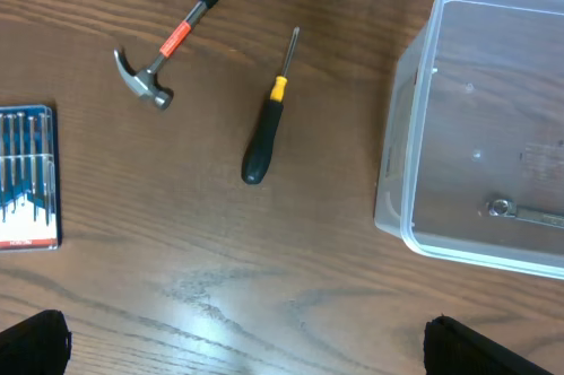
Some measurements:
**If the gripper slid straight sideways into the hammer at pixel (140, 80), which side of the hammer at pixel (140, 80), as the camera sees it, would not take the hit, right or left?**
Left

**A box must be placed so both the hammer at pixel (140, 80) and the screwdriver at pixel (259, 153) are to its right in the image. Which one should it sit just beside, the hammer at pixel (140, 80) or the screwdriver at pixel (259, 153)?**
The hammer

